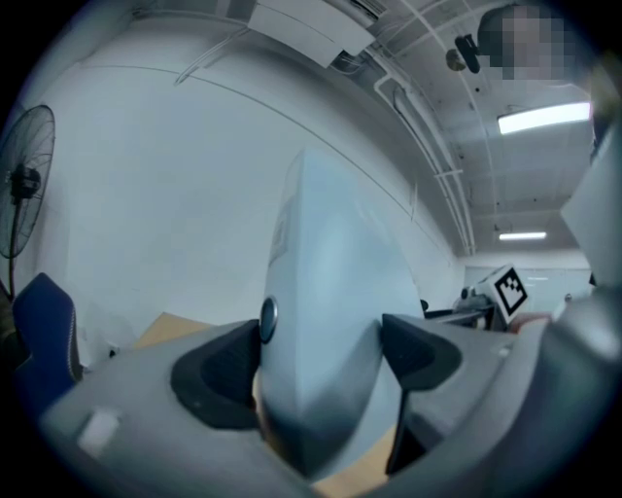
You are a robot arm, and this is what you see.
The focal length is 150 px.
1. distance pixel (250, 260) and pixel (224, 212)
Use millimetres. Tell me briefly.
I'd say 282 mm.
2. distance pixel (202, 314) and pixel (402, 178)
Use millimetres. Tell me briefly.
I'd say 2397 mm.
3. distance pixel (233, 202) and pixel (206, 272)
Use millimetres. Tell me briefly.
I'd say 384 mm.
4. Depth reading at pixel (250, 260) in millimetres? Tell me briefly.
Looks like 734 mm.
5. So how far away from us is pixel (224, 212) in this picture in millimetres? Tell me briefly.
I'd say 673 mm.
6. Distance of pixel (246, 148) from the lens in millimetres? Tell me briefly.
The depth is 723 mm.
